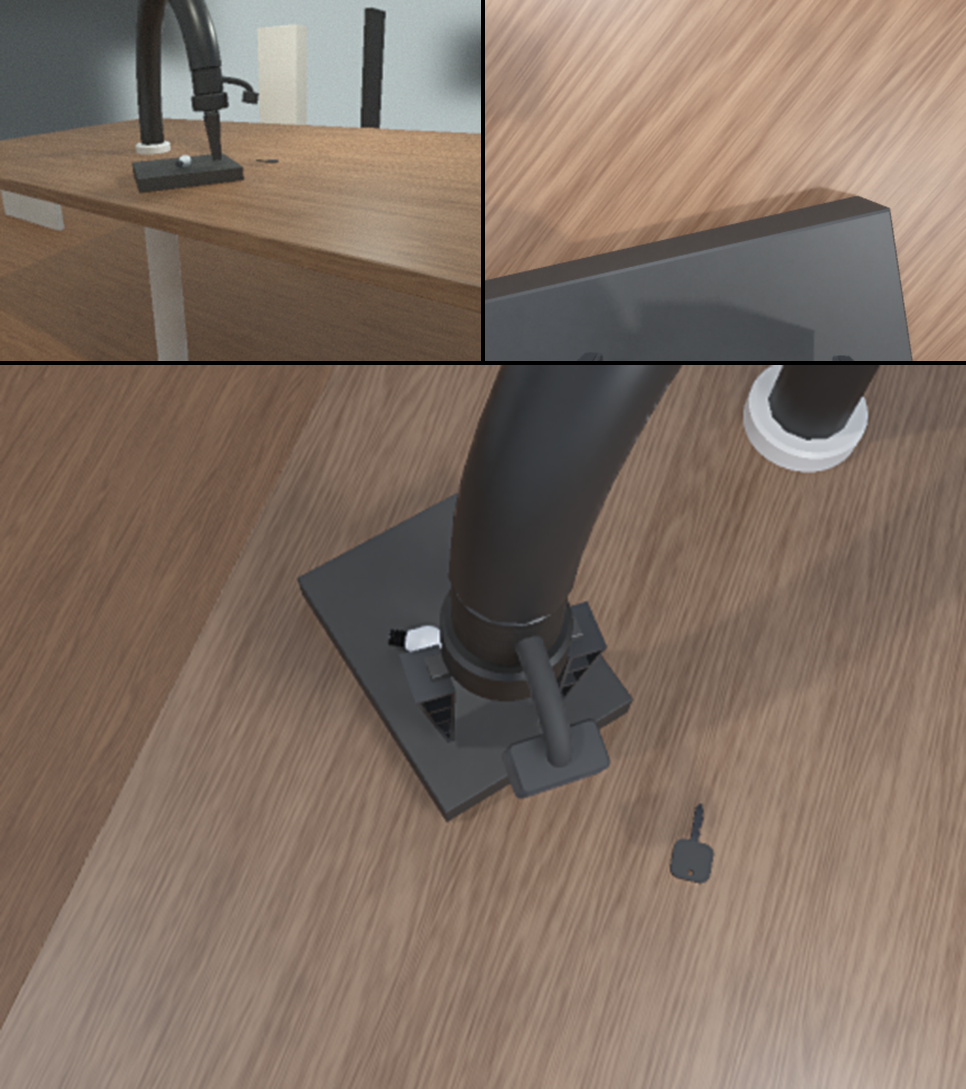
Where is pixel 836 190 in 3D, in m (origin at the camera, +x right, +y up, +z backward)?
(0.041, -0.004, -0.140)

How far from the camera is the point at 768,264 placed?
0.372ft

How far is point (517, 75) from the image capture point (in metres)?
0.132

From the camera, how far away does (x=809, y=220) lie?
12.0 cm

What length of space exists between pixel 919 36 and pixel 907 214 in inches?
2.45

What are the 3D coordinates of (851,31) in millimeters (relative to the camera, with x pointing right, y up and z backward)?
(43, 50, -134)

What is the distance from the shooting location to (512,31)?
13.1cm

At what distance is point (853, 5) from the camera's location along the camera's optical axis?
0.437ft

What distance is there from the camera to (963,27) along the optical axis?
0.443 ft

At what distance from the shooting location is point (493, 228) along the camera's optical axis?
0.137 meters

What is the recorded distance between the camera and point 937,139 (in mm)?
139

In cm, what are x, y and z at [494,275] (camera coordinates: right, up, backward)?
(-8.5, -3.5, -13.9)

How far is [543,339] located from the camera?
11.4 centimetres

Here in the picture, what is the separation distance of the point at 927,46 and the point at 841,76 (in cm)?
3.1
